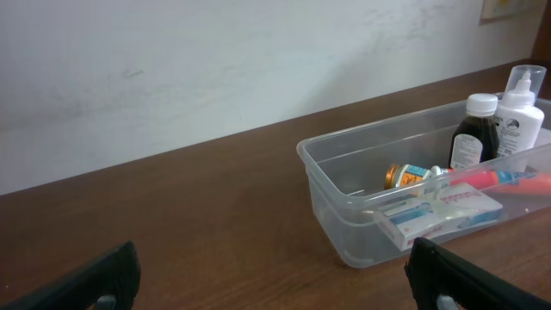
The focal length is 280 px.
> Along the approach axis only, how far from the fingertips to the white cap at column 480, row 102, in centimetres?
26.0 centimetres forward.
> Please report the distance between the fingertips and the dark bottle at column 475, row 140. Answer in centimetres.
Something like 36.6 centimetres.
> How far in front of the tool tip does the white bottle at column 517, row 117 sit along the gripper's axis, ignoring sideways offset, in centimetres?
It's 24.7 centimetres.
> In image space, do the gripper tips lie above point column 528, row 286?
Yes.
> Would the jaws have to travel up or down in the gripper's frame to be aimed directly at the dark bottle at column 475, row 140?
Move the gripper down.
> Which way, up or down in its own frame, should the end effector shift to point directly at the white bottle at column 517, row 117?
Go down.
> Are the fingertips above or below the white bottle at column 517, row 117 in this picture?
In the picture, the fingertips are below the white bottle at column 517, row 117.
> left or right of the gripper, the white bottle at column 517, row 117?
It's right for the white bottle at column 517, row 117.
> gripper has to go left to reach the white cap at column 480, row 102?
No
